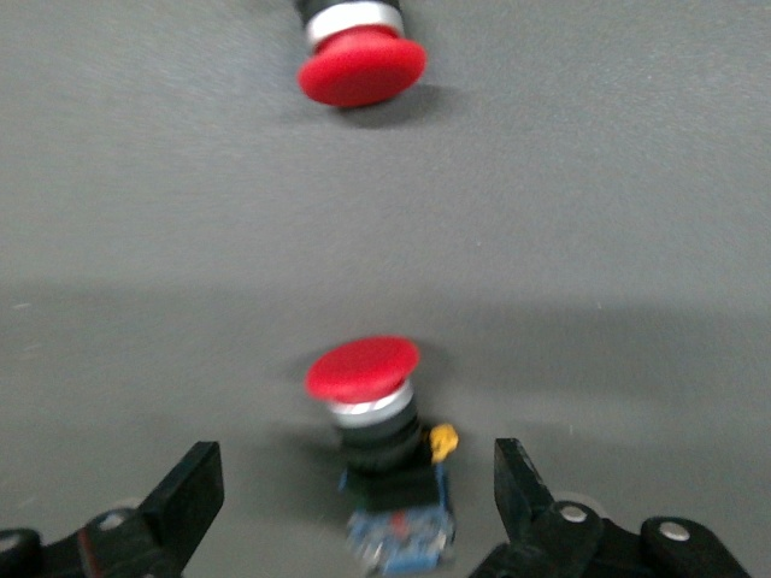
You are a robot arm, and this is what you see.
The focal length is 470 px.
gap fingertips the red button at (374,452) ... 1.6cm
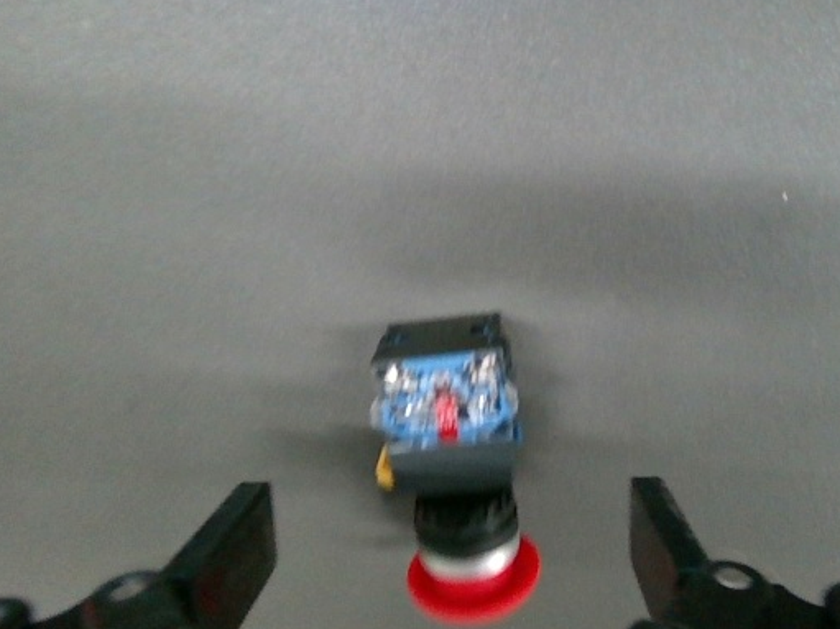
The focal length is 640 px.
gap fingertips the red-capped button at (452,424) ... 2.8cm
